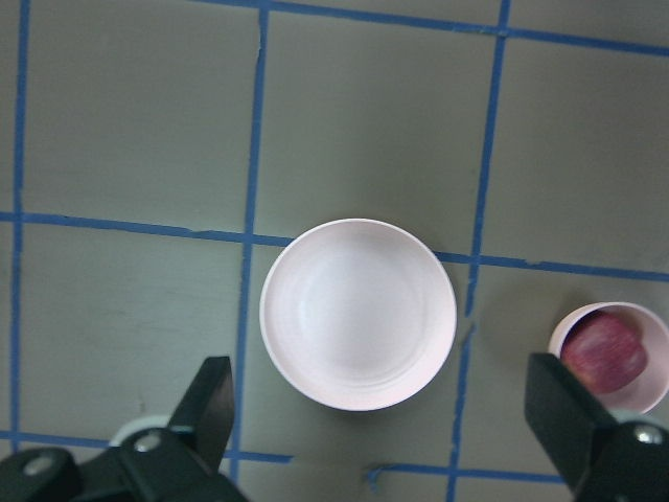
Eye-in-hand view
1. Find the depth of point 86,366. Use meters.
0.510 meters
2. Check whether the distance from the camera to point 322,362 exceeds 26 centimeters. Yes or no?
Yes
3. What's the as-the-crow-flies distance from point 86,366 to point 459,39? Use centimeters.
51.4 centimeters
